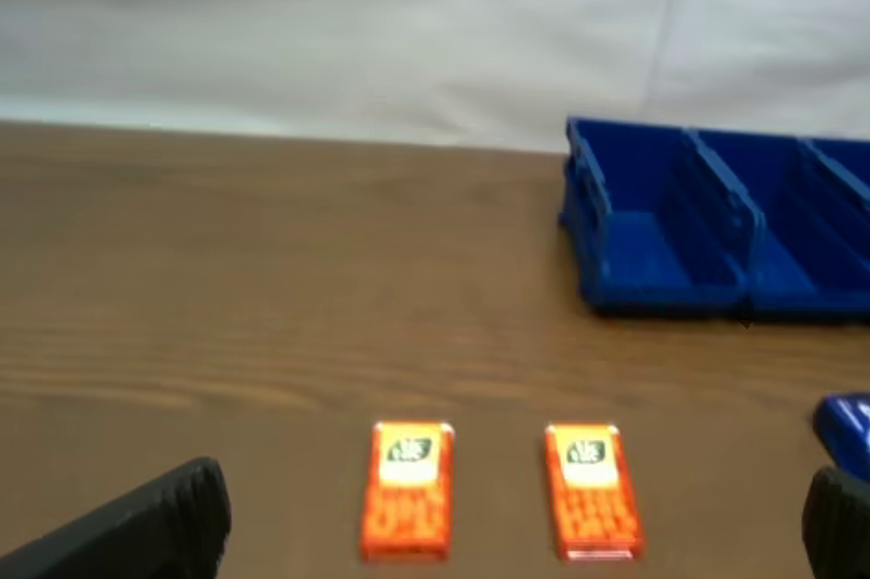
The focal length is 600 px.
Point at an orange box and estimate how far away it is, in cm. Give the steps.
Pixel: (596, 518)
Endpoints: (584, 423), (602, 559)
Apparent size = √((602 - 584)² + (559 - 423)²) = 137 px
True size ≈ 6.4 cm
Distance = focal length × true size / apparent size = 600 × 6.4 / 137 = 28.0 cm
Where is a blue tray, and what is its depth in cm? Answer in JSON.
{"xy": [748, 224], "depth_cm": 37.4}
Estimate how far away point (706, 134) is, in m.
0.490
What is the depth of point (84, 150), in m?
0.522
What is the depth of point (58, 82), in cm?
54.3
